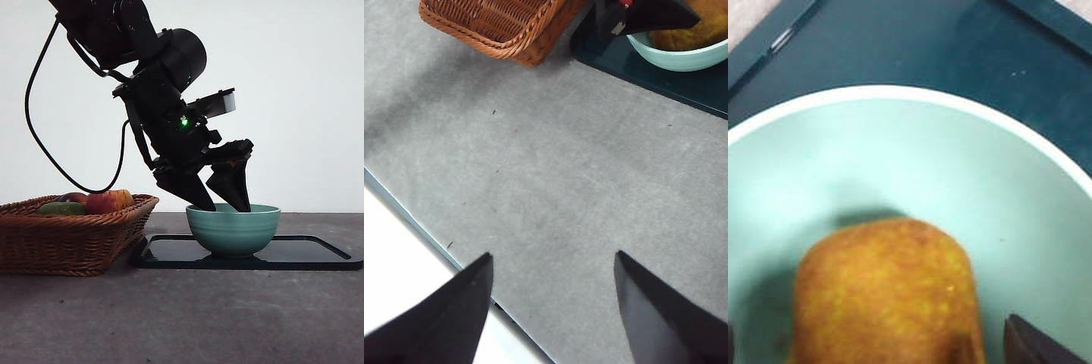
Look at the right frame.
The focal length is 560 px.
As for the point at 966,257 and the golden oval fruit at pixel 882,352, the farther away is the point at 966,257.
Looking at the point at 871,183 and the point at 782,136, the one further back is the point at 871,183.
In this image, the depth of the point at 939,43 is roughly 21.6 cm.
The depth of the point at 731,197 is 14.5 cm.
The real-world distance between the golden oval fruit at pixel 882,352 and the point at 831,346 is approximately 1.3 cm.
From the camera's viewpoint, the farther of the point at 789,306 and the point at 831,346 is the point at 789,306.
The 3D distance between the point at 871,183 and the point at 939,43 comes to 7.4 cm.
